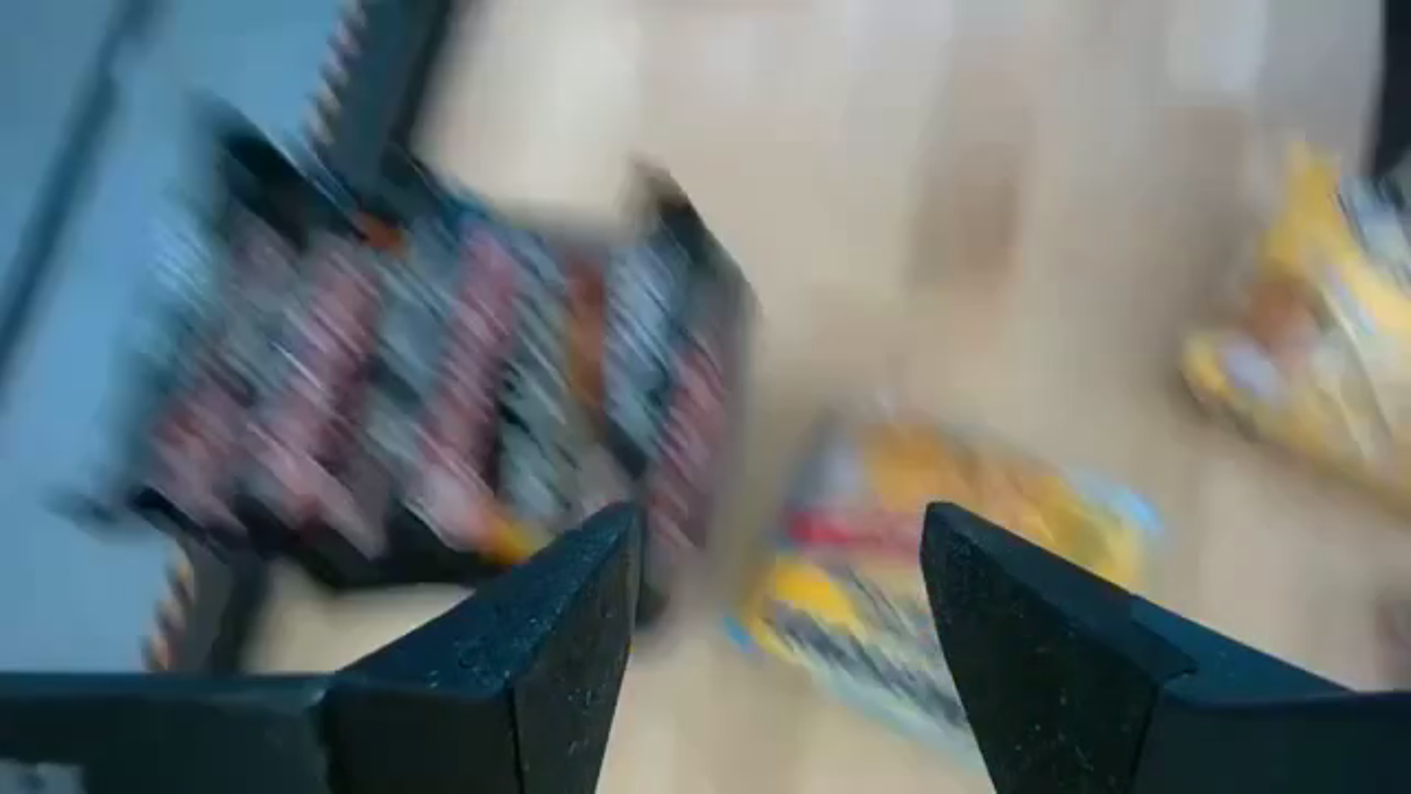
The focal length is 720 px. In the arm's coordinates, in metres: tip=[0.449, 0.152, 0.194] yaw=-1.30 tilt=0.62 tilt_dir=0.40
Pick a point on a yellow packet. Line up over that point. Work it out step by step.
Yellow packet: pixel (871, 556)
Where the gripper would land: (781, 570)
Gap right in the image ≈ 0.035 m
Gap up in the image ≈ 0.005 m
Image right, in the arm's axes = (cos(yaw), sin(yaw)) = (cos(-1.30), sin(-1.30)) = (0.267, -0.964)
Image up, in the arm's axes = (-sin(yaw), cos(yaw)) = (0.964, 0.267)
Move = gap right × image right + gap up × image up = 0.035 × (0.267, -0.964) + 0.005 × (0.964, 0.267) = (0.014, -0.032) m
New position = tip + move = (0.449, 0.152) + (0.014, -0.032) = (0.463, 0.120) m
Distance to move = √(0.014² + (-0.032)²) = 0.035 m
Lined up already (within 0.02 m)? 0.035 ≥ 0.02, so no
